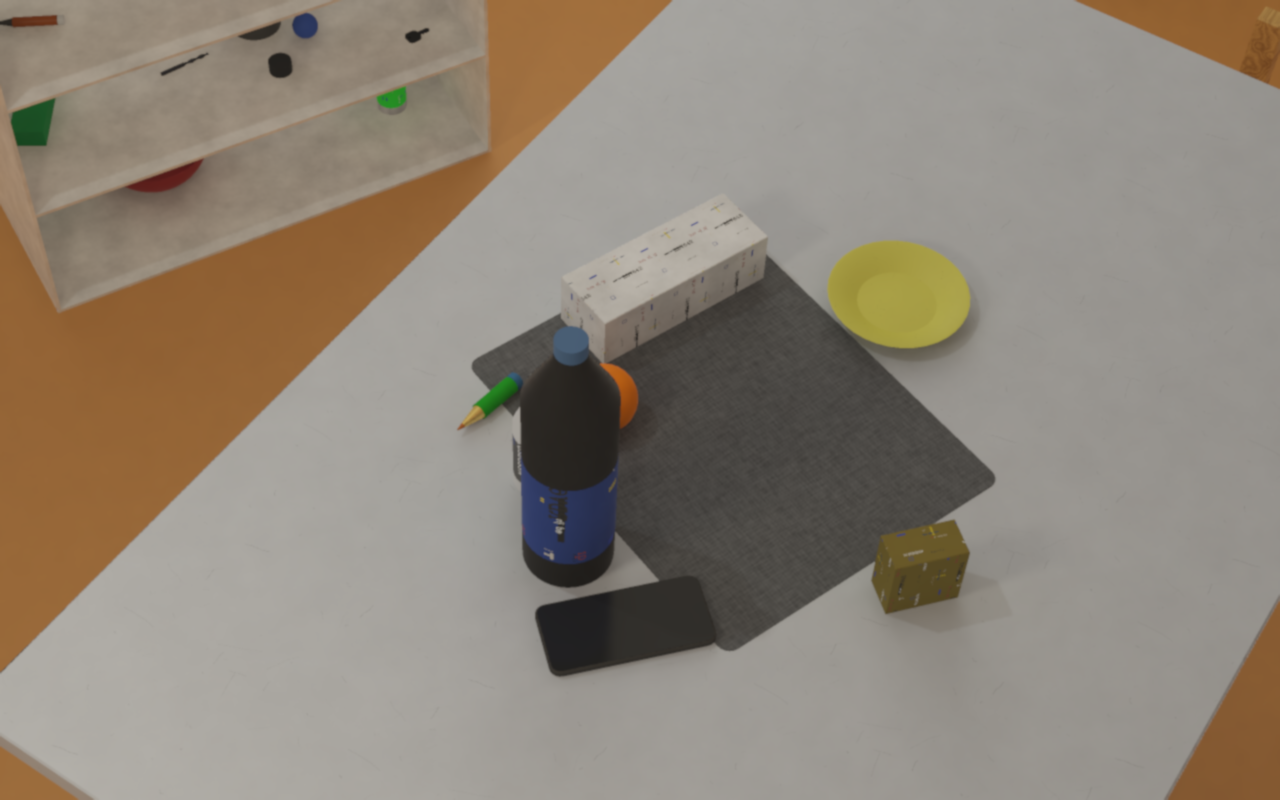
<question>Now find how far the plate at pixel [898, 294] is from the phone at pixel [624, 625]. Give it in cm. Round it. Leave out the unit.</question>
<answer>51</answer>
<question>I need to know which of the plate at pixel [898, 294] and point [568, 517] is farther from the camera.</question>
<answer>plate at pixel [898, 294]</answer>
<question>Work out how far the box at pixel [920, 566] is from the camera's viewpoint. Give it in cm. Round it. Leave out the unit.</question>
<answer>195</answer>
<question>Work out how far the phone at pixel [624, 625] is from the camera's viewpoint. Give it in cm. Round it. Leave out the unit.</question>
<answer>197</answer>
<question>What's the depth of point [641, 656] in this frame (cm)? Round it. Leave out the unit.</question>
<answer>196</answer>
